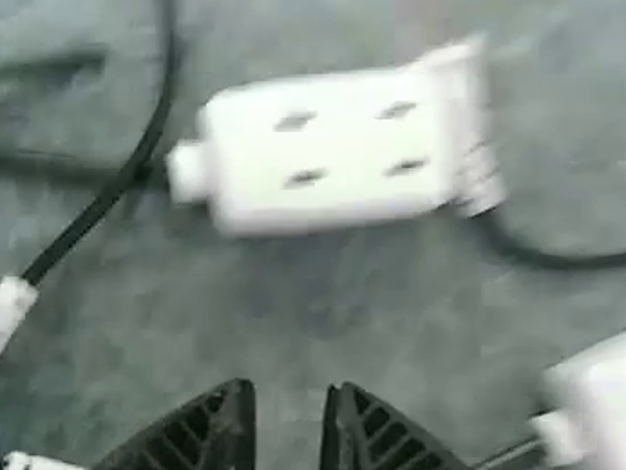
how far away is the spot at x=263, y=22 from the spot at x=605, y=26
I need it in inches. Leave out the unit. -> 3.8
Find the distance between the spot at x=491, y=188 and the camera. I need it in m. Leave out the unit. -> 0.209
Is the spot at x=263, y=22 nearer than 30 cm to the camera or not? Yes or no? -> Yes
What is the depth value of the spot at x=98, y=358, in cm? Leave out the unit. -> 17.8
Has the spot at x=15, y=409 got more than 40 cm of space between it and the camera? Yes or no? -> No
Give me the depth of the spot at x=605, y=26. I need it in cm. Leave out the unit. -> 22.9
